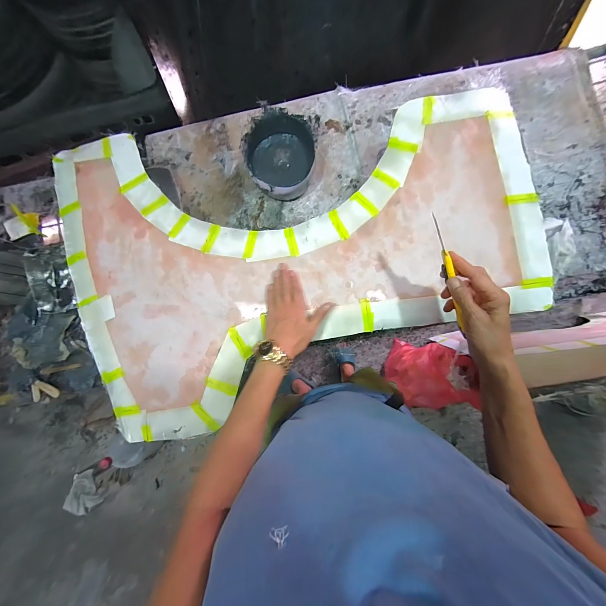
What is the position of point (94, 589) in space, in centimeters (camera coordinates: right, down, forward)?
(-104.3, 143.4, 131.0)

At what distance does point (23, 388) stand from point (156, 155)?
71.4 cm

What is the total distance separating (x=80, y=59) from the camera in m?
1.261

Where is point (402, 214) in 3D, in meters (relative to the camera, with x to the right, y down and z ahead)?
(0.190, -0.168, 0.499)

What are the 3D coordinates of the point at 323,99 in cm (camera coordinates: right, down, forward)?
(5.7, -55.3, 71.0)

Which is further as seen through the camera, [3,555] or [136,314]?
[3,555]

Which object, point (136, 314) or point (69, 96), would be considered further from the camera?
point (69, 96)

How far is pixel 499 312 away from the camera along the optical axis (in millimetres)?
325

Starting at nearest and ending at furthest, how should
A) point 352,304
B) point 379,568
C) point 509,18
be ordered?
point 379,568
point 352,304
point 509,18

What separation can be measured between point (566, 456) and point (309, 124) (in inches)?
73.54

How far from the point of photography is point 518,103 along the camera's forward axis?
2.137 ft

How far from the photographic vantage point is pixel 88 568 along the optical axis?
1308 millimetres

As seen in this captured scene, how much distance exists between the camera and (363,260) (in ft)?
1.635

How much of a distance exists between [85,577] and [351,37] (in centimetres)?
277.6

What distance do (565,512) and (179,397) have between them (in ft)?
1.867

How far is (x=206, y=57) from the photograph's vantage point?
3.390 feet

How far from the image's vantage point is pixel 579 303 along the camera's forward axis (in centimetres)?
129.6

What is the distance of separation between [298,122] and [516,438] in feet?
2.329

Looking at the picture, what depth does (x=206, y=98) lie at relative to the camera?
1.131 meters

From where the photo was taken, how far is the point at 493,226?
0.486 metres

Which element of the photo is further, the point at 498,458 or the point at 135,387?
the point at 135,387

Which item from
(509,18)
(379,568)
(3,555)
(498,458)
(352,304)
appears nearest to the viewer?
(379,568)

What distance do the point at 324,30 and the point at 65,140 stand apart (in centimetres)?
119.7
